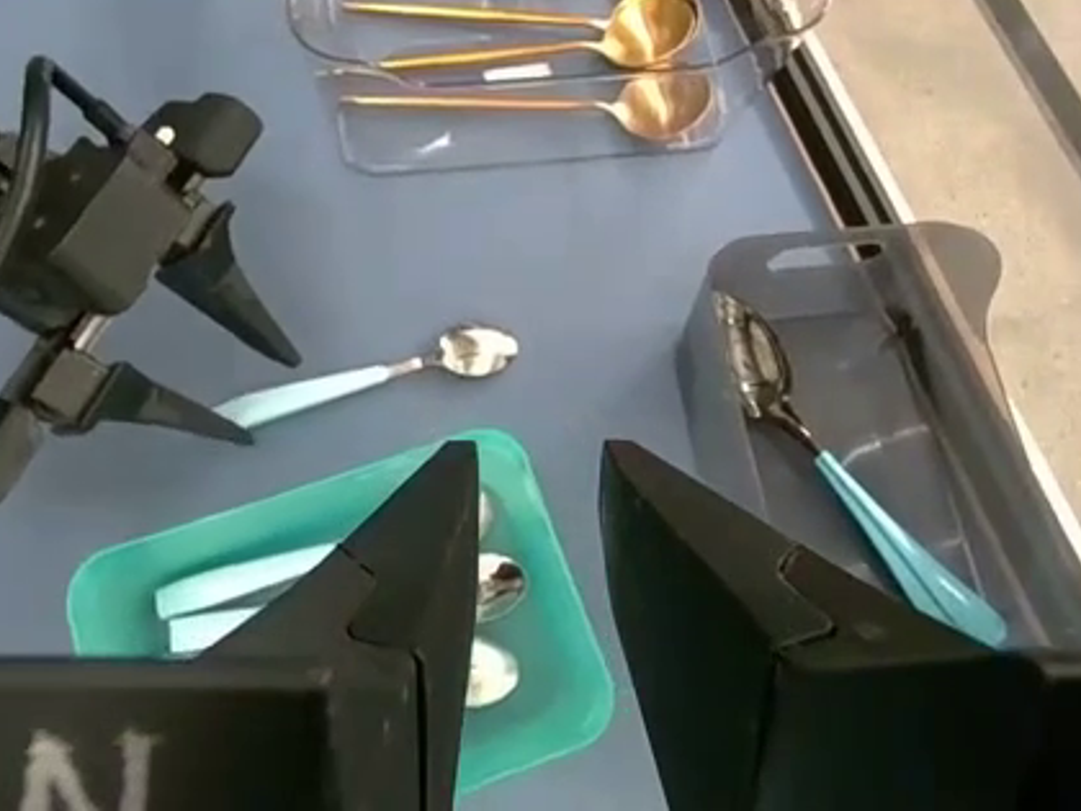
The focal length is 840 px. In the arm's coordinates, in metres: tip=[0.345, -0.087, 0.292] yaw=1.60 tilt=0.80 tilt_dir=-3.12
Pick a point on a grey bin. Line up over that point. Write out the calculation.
Grey bin: pixel (958, 299)
Spot straight below the gripper: (487, 659)
Offset right in the image ≈ 0.218 m
Offset up in the image ≈ 0.154 m
Image right, in the arm's axes = (cos(yaw), sin(yaw)) = (cos(1.60), sin(1.60)) = (-0.029, 1.000)
Image up, in the arm's axes = (-sin(yaw), cos(yaw)) = (-1.000, -0.029)
Move = offset right * image right + offset up * image up = 0.218 * (-0.029, 1.000) + 0.154 * (-1.000, -0.029) = (-0.160, 0.214) m
Goal = tip + move = (0.345, -0.087) + (-0.160, 0.214) = (0.185, 0.127) m
Distance to move = sqrt((-0.160)^2 + 0.214^2) = 0.267 m
Lined up already (within 0.02 m)? 0.267 >= 0.02, so no
